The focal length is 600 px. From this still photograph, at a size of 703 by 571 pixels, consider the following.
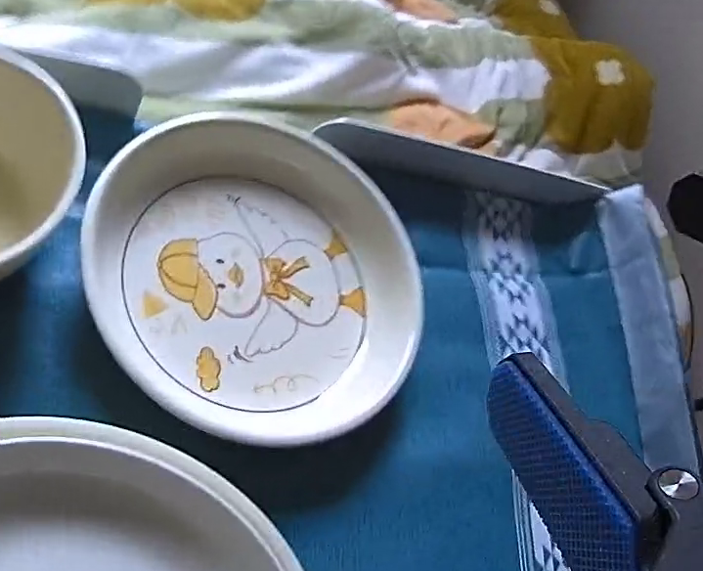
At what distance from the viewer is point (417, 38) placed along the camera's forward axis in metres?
0.71

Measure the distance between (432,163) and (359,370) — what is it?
14.7 centimetres

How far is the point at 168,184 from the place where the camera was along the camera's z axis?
27.5 centimetres

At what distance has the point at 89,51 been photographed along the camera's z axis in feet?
1.51

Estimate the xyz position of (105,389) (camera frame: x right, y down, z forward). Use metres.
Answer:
(-0.098, 0.045, 0.227)

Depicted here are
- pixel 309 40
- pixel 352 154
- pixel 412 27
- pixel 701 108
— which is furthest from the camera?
pixel 701 108

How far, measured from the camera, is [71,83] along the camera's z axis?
265mm

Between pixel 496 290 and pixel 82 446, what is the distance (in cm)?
25.8

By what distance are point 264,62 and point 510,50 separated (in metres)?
0.43

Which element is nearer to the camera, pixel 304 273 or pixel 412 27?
pixel 304 273

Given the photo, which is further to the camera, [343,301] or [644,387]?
[644,387]

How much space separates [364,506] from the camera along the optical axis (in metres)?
0.26

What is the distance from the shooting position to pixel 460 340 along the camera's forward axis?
33.1cm

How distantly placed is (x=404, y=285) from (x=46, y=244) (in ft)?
0.57

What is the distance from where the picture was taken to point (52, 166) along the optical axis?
218 millimetres

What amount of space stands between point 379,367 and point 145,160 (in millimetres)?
147

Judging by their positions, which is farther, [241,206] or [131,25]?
[131,25]

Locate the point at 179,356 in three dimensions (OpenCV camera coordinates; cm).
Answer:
(-7.1, 3.1, 24.5)

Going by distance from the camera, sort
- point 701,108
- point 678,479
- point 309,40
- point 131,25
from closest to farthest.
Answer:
point 678,479 < point 131,25 < point 309,40 < point 701,108

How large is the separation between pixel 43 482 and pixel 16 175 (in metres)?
0.13

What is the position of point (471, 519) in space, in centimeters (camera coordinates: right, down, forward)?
(6.3, 11.8, 28.3)

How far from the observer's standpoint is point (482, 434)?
0.31 m

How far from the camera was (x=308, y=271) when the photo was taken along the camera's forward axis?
0.983 feet
